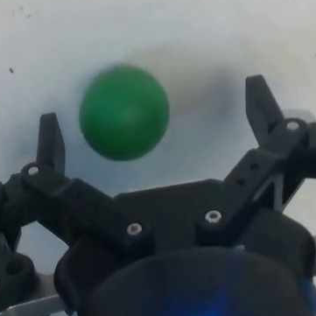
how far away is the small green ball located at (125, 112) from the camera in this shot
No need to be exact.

23 centimetres

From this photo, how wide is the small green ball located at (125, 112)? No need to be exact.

4 centimetres

